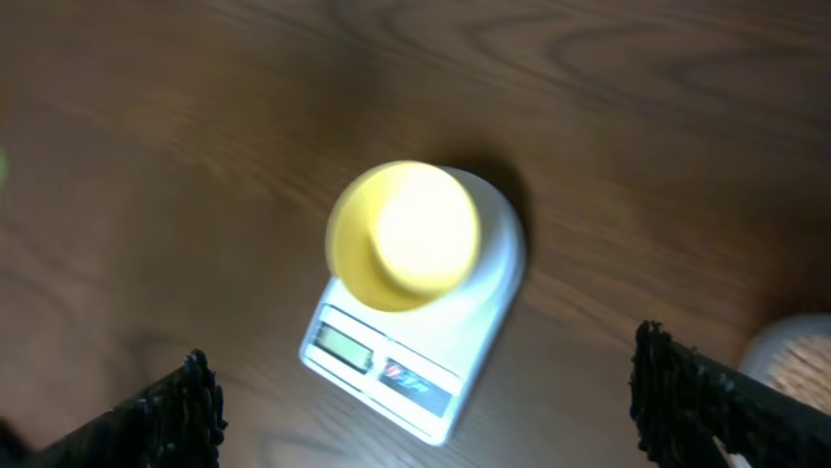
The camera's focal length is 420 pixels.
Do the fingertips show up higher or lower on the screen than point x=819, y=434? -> Higher.
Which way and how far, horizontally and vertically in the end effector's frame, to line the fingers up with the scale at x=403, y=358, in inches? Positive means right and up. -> [-0.3, -6.9]
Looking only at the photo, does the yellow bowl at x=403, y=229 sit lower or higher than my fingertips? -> Higher.
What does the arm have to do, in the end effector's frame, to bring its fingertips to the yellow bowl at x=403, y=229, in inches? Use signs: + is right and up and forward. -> [-0.4, -3.1, 10.4]
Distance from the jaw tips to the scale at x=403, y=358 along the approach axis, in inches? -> 8.3
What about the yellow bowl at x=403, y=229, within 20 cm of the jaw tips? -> No.
